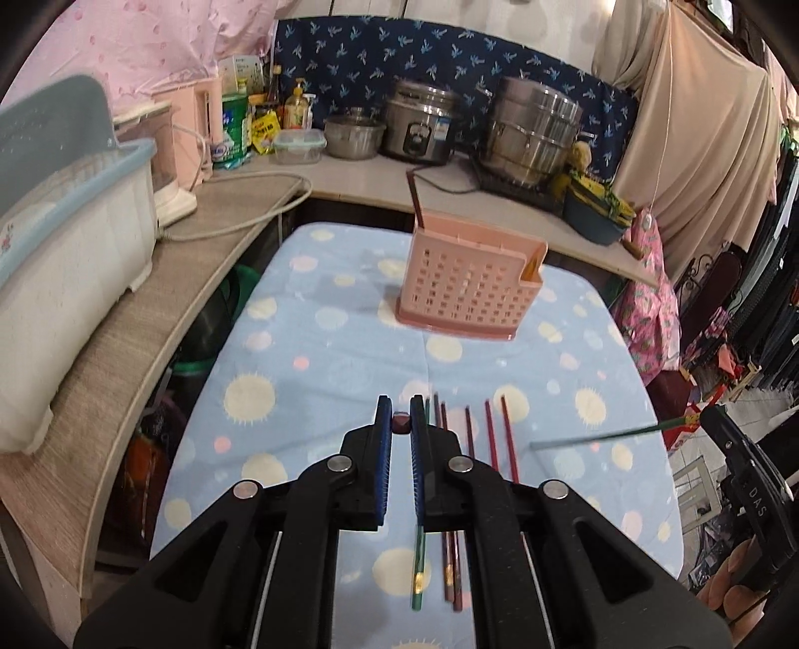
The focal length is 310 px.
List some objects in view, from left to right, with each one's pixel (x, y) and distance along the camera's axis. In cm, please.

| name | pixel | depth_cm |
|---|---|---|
| green can | [233, 147] | 62.1 |
| clear plastic container | [291, 147] | 67.2 |
| stainless steel pot | [355, 136] | 75.1 |
| silver rice cooker | [419, 118] | 74.9 |
| pink plastic basket | [471, 279] | 37.2 |
| stainless steel pot | [527, 158] | 72.0 |
| pink floral cloth | [646, 317] | 81.1 |

